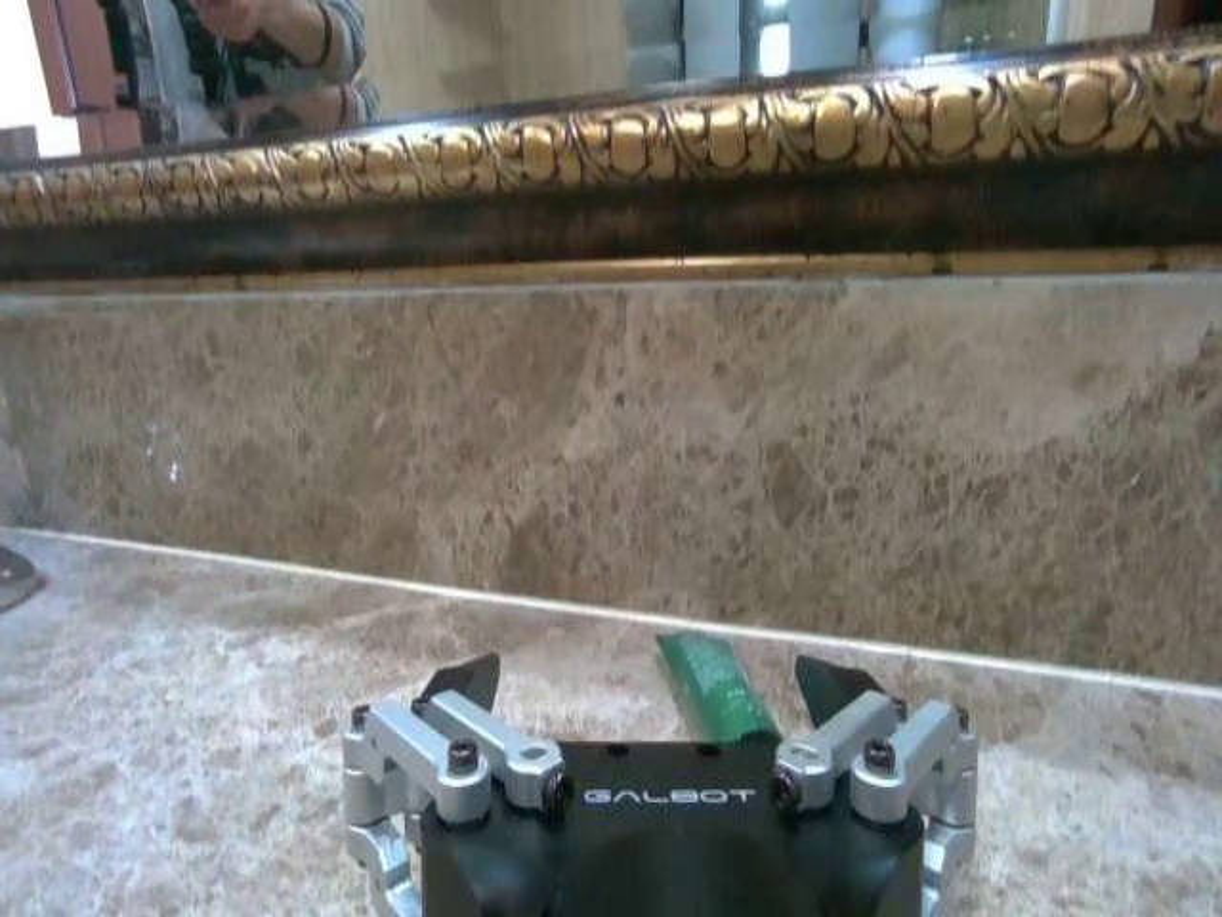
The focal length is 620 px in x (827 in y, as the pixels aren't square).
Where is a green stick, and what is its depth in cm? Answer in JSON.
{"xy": [713, 686], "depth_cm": 23.4}
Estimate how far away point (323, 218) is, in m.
0.30
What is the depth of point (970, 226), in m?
0.23
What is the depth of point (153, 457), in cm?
38.6
